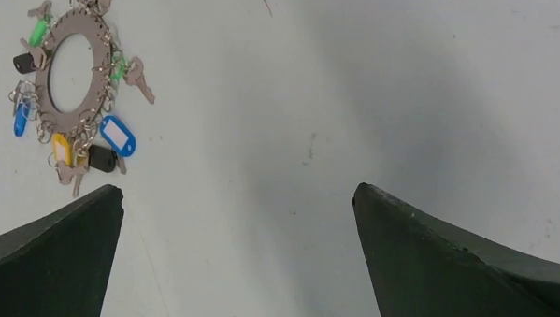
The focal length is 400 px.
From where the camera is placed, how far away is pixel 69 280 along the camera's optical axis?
100 millimetres

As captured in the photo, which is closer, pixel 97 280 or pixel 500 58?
pixel 97 280

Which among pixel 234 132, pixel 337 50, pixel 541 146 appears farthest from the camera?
pixel 234 132

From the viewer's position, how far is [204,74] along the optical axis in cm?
30.9

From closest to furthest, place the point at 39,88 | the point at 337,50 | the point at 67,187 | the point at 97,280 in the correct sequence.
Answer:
the point at 97,280, the point at 337,50, the point at 67,187, the point at 39,88

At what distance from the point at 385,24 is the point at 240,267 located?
18.4 cm

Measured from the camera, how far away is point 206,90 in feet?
1.009

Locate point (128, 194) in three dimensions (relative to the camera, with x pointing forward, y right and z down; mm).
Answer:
(347, -135, 32)

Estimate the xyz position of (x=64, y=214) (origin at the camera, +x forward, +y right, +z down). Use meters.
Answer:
(0.105, -0.059, 0.015)

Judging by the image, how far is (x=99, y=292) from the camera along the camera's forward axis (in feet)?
0.406

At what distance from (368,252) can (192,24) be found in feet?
0.814

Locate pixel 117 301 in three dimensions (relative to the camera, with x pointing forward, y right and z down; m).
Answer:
(0.346, -0.144, 0.127)

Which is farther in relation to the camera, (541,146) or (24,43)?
(24,43)

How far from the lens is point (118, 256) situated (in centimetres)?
34.9

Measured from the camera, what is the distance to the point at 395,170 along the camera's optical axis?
23.3 centimetres

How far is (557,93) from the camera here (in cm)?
19.8

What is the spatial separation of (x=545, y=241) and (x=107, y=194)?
194 mm

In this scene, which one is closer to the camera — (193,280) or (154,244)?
(193,280)

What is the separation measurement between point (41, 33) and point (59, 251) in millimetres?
442

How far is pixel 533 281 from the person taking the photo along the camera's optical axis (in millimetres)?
68

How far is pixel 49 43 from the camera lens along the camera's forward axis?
423mm

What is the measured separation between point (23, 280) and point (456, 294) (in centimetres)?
8.9

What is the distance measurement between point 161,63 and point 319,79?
0.494ft
